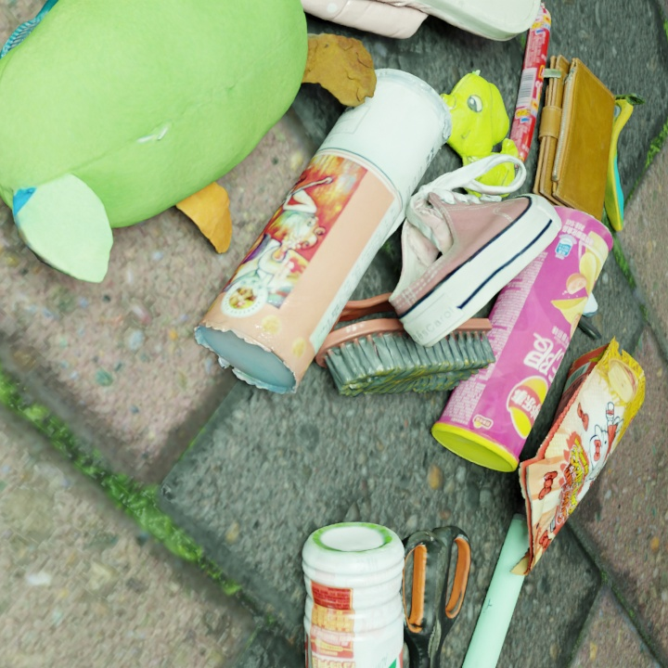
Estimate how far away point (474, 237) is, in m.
0.556
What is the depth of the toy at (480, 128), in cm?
67.5
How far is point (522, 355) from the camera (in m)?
0.647
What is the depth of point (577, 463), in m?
0.694
